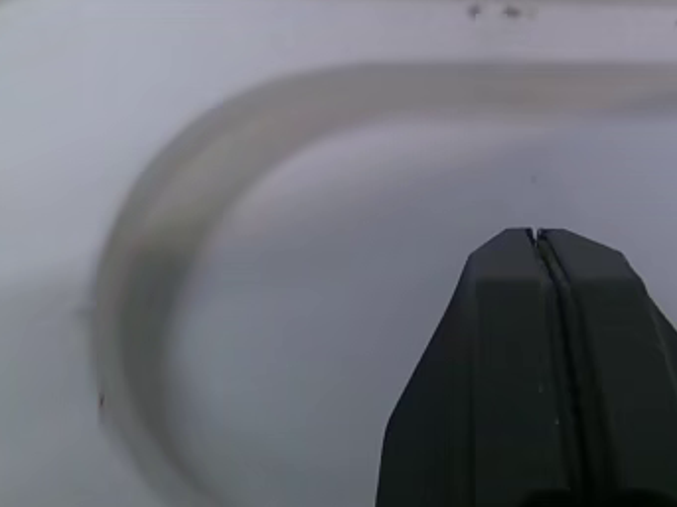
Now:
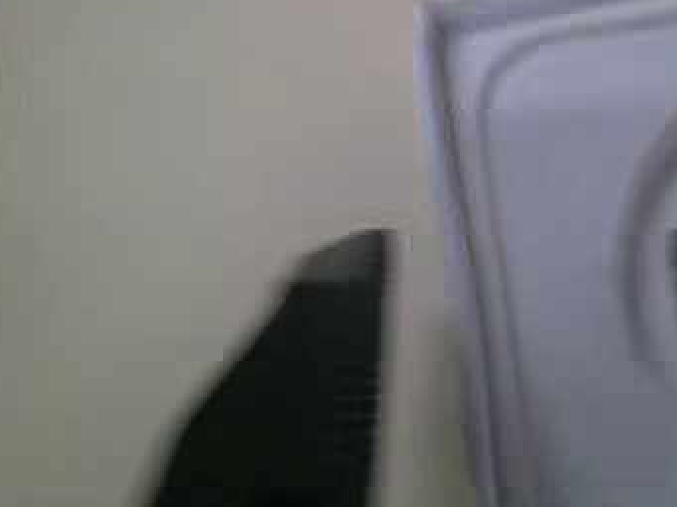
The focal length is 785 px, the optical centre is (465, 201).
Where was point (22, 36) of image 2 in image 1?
out of view
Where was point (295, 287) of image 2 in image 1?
on the gripper
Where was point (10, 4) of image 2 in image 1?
out of view
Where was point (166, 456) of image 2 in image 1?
on the gripper
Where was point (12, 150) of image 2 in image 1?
out of view
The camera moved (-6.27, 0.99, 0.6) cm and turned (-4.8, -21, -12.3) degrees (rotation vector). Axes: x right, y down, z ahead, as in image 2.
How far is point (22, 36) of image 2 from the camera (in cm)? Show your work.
Match in image 1: out of view, so can't triangulate
Estimated depth ≈ 14.4 cm
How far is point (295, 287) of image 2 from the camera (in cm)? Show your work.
Match in image 1: it moves with the camera, so can't triangulate
Estimated depth ≈ 8.2 cm
